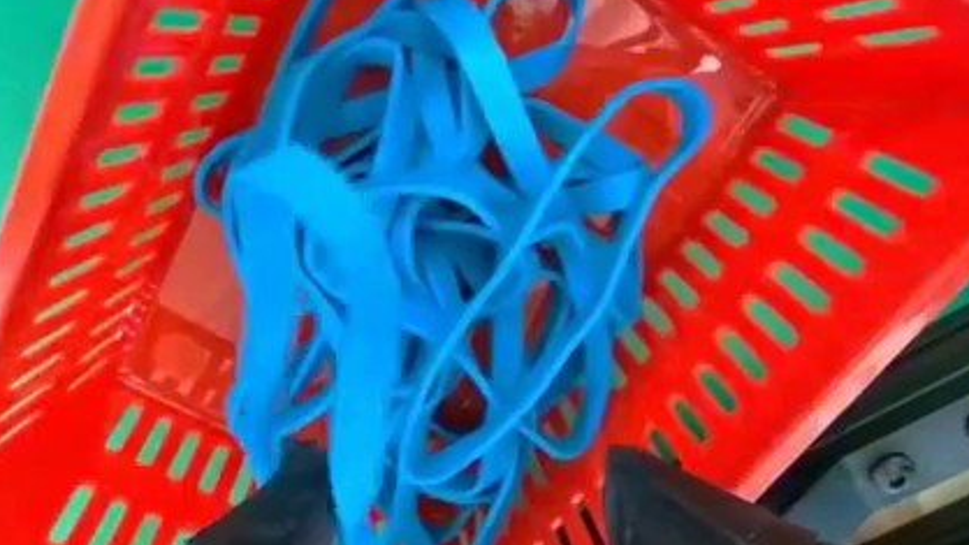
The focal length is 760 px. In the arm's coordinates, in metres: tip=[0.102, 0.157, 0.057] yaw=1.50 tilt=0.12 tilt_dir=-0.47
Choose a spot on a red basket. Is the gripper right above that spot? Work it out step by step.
Red basket: at (919, 93)
Going straight down, the gripper lands at: (478, 360)
Error right in the image: about 0.061 m
Error up in the image: about 0.050 m
Image right, in the arm's axes = (cos(yaw), sin(yaw)) = (cos(1.50), sin(1.50)) = (0.071, 0.997)
Image up, in the arm's axes = (-sin(yaw), cos(yaw)) = (-0.997, 0.071)
Move = error right * image right + error up * image up = 0.061 * (0.071, 0.997) + 0.050 * (-0.997, 0.071) = (-0.046, 0.064) m
New position = tip + move = (0.102, 0.157) + (-0.046, 0.064) = (0.056, 0.221) m
Length of the move = sqrt((-0.046)^2 + 0.064^2) = 0.079 m
Lined up (within 0.02 m)? 0.079 >= 0.02, so no
